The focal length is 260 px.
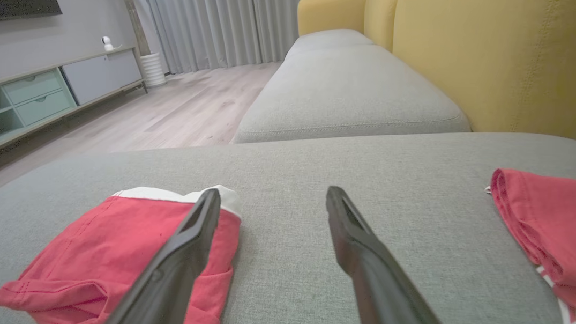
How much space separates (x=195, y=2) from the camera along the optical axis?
3480 millimetres

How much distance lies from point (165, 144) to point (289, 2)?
273.2 cm

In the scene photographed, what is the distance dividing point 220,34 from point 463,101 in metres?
3.637

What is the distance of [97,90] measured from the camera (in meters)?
2.270

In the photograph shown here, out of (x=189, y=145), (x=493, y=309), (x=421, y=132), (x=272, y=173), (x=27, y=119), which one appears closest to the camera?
(x=493, y=309)

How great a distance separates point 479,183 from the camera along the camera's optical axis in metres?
0.307

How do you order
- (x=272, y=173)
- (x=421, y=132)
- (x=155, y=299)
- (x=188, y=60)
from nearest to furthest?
(x=155, y=299)
(x=272, y=173)
(x=421, y=132)
(x=188, y=60)

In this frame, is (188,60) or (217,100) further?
(188,60)

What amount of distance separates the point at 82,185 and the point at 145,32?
12.469 ft

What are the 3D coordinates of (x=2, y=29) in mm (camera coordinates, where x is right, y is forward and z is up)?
(-2159, 1795, 1018)

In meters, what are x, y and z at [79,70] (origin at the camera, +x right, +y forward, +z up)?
(-1.742, 2.090, 0.770)

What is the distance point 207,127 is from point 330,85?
1130mm

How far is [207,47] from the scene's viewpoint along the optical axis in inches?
147.48

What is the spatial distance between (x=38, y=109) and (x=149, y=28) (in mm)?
2251

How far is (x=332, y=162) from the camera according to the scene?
374mm

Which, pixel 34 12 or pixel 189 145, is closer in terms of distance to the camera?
pixel 189 145

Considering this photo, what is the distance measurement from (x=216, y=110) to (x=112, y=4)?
2.125 meters

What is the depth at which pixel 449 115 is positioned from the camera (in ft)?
1.980

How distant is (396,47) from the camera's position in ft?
4.489

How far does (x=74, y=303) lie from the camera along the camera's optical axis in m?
0.167

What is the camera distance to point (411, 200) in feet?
0.943

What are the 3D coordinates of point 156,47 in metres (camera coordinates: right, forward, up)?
(-1.850, 3.652, 1.617)
